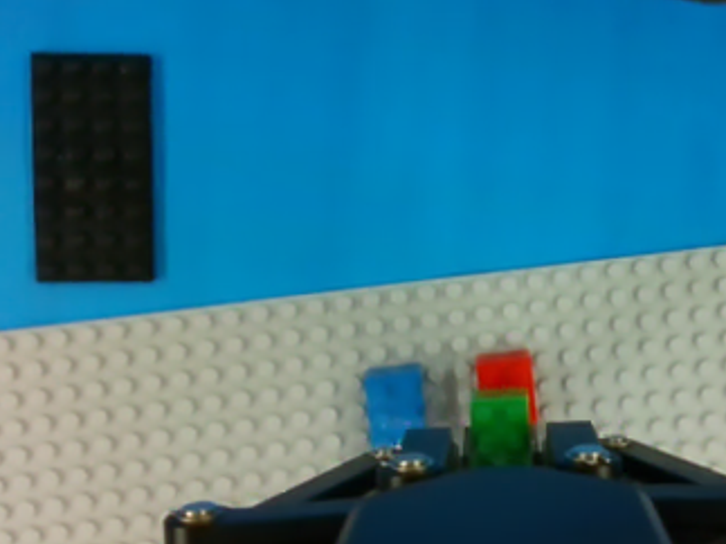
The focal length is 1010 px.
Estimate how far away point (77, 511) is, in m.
0.295
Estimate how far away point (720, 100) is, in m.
0.299
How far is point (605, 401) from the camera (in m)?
0.302
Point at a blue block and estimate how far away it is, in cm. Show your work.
Location: (389, 383)
Edge pixels: (368, 409), (424, 402)
Apparent size = √((424 − 368)² + (409 − 402)²) = 56 px
Real size ≈ 1.6 cm
Distance from the camera = focal length × real size ÷ apparent size = 1010 × 1.6 ÷ 56 = 28.9 cm
